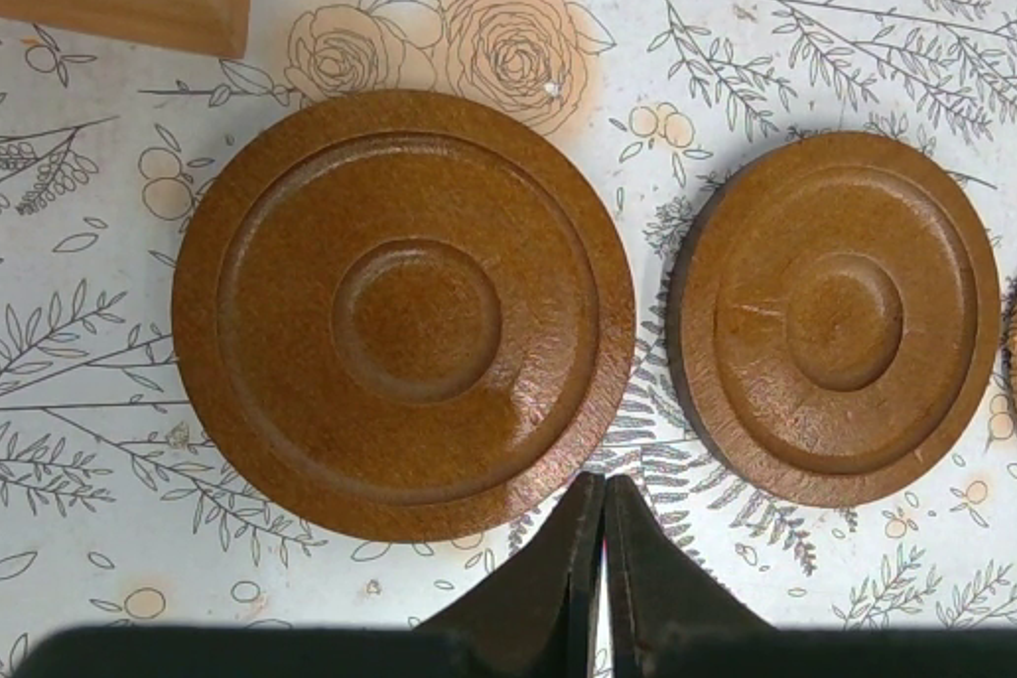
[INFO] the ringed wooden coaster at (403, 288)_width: 4.2 inches.
